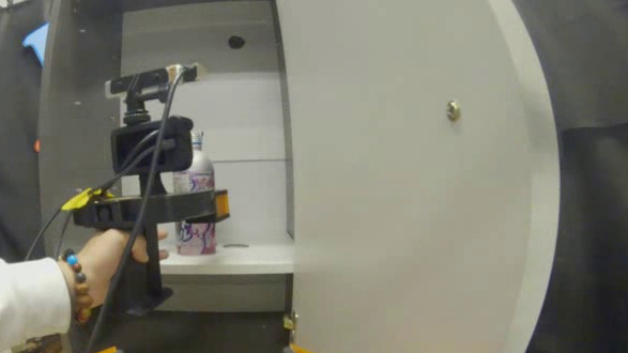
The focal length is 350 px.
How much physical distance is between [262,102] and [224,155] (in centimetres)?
14.3

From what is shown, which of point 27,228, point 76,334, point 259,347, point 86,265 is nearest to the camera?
point 86,265

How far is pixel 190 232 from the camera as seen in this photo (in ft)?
1.382

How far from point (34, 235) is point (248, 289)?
669 mm

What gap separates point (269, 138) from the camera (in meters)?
0.656

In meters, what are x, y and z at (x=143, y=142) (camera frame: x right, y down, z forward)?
(-0.156, -0.040, 0.292)

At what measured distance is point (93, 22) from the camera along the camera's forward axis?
489 millimetres

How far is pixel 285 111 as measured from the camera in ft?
2.149

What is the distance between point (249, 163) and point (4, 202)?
0.782 m

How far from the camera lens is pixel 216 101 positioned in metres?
0.642

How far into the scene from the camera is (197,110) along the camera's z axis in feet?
2.081

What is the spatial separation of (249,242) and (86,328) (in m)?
0.320

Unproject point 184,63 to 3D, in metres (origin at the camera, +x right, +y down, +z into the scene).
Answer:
(-0.244, -0.270, 0.636)

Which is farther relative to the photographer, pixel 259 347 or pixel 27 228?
pixel 27 228

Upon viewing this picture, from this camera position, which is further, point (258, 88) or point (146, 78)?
point (258, 88)

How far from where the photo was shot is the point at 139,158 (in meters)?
0.290

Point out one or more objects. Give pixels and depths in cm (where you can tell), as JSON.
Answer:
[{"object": "cabinet door", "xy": [401, 138]}, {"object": "bottle", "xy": [198, 238], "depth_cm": 42.5}]

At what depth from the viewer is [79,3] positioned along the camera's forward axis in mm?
433
